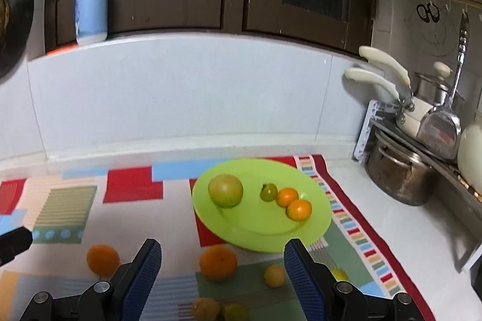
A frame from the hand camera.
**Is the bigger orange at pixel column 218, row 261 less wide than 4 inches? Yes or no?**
Yes

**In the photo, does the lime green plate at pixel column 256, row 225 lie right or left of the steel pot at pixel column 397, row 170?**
Left

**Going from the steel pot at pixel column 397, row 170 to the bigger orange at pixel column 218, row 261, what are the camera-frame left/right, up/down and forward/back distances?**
Left by 14.3 inches, down by 4.2 inches, back by 5.3 inches

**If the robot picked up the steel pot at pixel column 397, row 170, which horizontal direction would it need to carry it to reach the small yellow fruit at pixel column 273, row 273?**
Left

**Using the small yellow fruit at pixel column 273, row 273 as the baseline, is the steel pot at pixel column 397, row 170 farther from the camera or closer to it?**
Farther

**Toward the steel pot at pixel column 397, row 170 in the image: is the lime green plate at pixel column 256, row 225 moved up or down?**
Up

